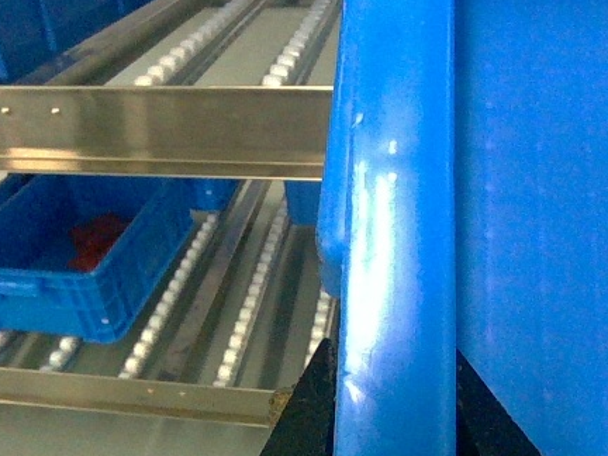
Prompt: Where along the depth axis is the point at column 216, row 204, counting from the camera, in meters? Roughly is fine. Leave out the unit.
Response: 1.41

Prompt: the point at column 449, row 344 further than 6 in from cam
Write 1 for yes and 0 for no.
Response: 0

